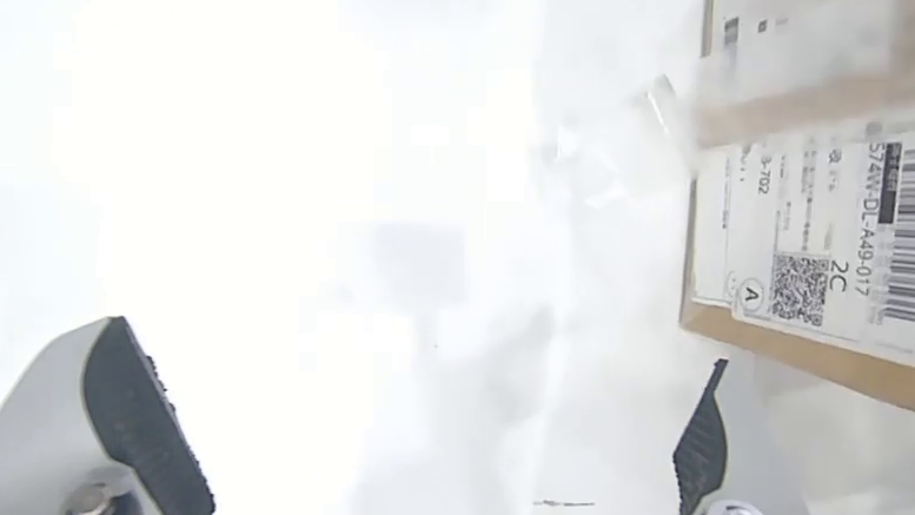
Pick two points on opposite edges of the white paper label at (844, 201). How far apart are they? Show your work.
Physical size ≈ 8.2 cm
Opposite edges: (827, 341), (855, 120)
Size in pixels = sqrt((855 - 827)^2 + (341 - 120)^2) = 223 px
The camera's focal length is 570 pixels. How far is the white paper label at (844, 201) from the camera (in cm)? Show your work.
Depth = focal length * physical size / size in pixels = 570 * 8.2 / 223 = 21.0 cm
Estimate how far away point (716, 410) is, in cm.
10.7
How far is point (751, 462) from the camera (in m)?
0.10
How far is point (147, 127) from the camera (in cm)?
23.5
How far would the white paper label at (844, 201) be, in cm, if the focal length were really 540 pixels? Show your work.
Depth = focal length * physical size / size in pixels = 540 * 8.2 / 223 = 19.9 cm
